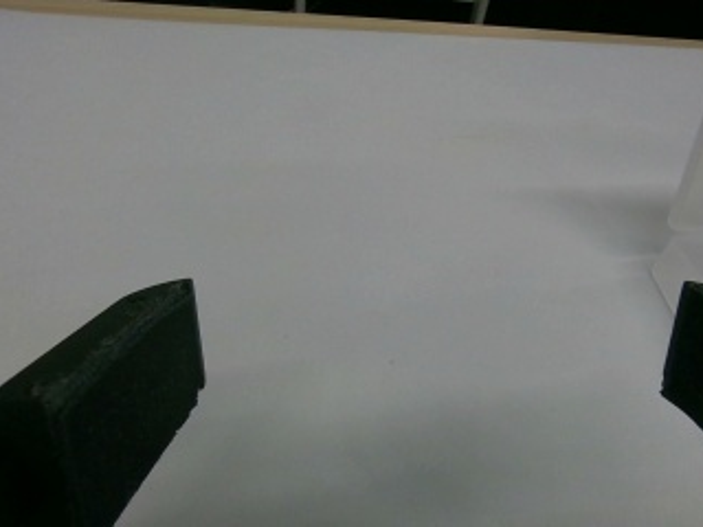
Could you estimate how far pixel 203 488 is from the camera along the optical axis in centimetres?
13.1

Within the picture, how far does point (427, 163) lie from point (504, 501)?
17.3 centimetres

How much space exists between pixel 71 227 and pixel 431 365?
153 mm

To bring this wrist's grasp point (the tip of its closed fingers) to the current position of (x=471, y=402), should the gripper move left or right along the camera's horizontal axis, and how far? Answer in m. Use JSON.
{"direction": "right", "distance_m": 0.020}

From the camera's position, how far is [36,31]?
0.328 meters

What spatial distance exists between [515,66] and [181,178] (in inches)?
10.66

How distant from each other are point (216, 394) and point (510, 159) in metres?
0.200

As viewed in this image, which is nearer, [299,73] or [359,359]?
[359,359]

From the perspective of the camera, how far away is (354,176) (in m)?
0.240

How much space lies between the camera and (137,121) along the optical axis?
0.260 m

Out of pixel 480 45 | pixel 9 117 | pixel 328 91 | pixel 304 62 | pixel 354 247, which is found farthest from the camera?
pixel 480 45

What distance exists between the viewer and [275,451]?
139 mm

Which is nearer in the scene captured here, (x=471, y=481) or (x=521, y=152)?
(x=471, y=481)

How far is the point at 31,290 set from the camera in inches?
6.91

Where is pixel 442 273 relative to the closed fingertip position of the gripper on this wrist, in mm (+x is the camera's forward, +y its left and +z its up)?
(83, -19, 3)

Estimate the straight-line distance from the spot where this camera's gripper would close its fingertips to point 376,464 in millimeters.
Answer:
58

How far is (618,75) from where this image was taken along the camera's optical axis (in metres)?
0.371

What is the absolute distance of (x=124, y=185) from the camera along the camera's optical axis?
22.2 cm

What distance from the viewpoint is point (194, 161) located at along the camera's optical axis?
0.782ft

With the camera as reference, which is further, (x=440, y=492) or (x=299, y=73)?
(x=299, y=73)

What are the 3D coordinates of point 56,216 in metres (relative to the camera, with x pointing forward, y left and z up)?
(0.204, 0.120, 0.019)

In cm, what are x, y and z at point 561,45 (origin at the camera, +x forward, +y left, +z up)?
(40.8, -18.7, 19.5)

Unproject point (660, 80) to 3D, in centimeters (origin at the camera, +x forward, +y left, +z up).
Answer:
(37.3, -25.6, 15.2)

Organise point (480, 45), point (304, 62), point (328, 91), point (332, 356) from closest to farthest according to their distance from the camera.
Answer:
point (332, 356) → point (328, 91) → point (304, 62) → point (480, 45)

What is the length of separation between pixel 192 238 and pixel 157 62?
171mm

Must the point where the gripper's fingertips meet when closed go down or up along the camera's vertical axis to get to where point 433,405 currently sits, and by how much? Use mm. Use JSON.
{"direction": "down", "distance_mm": 38}
